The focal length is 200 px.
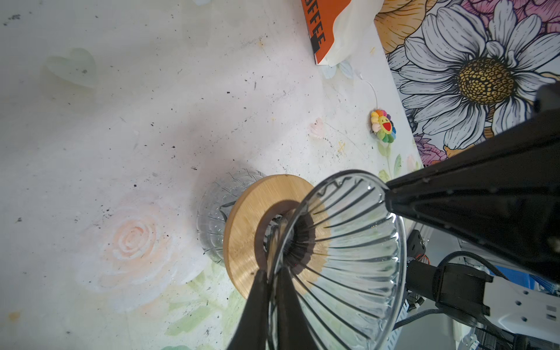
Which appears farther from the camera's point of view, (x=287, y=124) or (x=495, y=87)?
(x=495, y=87)

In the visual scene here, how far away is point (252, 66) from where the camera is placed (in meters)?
0.273

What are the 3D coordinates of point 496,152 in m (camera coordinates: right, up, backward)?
(0.106, 0.007, -0.093)

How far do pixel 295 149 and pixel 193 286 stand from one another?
214 mm

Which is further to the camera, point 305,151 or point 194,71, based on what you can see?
point 305,151

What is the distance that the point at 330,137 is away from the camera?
34.9 cm

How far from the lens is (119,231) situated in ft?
0.628

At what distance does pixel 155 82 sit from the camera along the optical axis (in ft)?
0.694

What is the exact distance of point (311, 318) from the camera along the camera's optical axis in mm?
130

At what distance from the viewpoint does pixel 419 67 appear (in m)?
0.486

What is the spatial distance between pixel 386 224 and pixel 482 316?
357 mm

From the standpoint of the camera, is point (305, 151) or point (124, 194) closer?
point (124, 194)

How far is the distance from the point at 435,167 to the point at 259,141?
201 mm

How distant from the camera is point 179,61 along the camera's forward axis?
22.5 cm

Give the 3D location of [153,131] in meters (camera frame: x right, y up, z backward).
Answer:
(-0.126, 0.036, -0.209)

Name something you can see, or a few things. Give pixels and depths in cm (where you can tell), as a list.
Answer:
- coffee bag (336, 32): 28.7 cm
- little rainbow flower toy (382, 126): 40.3 cm
- glass carafe (212, 209)

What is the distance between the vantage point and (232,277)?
0.442 ft

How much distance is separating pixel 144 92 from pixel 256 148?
138 millimetres
